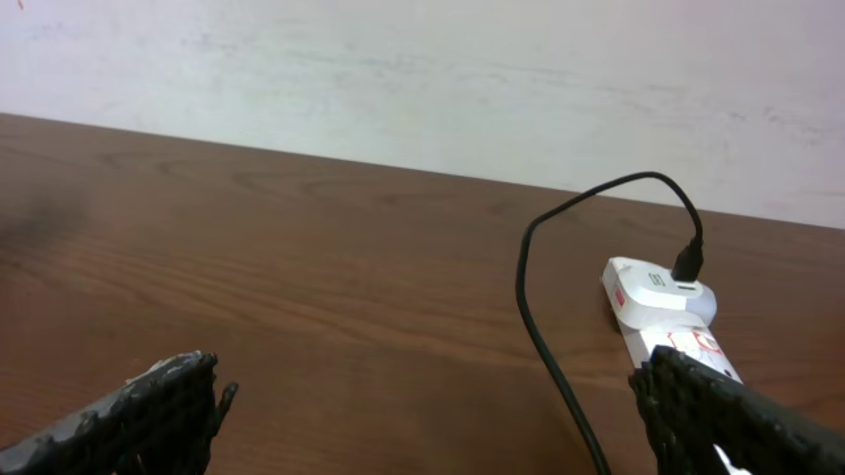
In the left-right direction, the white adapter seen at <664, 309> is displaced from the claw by 18.1cm to the right.
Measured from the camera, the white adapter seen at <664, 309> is 31.6cm away.
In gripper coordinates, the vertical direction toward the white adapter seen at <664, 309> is down.
